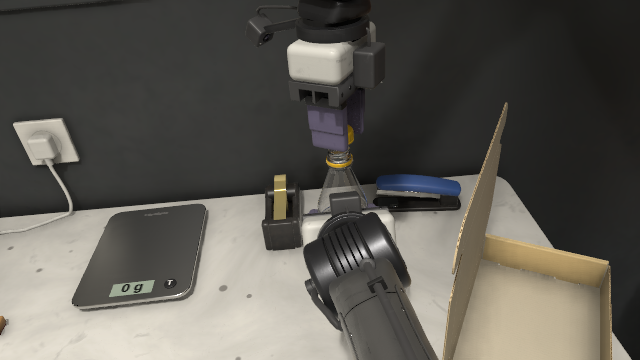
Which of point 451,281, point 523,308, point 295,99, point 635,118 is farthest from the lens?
point 635,118

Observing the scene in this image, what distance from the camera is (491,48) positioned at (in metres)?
0.761

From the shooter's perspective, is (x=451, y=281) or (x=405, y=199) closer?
(x=451, y=281)

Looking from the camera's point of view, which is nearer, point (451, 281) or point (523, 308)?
point (523, 308)

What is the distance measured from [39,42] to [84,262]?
35.2cm

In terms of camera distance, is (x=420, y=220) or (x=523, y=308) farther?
(x=420, y=220)

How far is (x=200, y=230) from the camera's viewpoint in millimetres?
768

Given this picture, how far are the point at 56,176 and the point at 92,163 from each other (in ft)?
0.205

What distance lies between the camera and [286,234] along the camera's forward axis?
2.363 ft

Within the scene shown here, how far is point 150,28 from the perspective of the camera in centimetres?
71.6

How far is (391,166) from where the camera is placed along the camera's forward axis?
2.882ft

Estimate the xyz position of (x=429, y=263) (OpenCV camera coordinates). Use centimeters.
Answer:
(16.3, 12.4, 69.1)

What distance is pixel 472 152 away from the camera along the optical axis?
0.870 metres

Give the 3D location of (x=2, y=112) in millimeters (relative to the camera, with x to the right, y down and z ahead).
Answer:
(-533, -113, 779)

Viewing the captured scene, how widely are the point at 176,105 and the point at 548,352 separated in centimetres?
65.7

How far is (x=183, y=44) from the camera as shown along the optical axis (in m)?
0.732

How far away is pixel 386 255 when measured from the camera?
36.7cm

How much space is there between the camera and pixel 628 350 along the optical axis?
4.074ft

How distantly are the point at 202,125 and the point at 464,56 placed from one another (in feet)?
1.507

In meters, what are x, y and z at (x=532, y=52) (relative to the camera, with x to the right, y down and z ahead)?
(0.352, -0.211, 0.768)

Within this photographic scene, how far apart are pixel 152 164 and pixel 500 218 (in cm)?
61.7

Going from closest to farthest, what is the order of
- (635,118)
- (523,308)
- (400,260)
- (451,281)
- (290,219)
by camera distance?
(400,260) < (523,308) < (451,281) < (290,219) < (635,118)

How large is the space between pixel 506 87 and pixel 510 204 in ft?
0.662
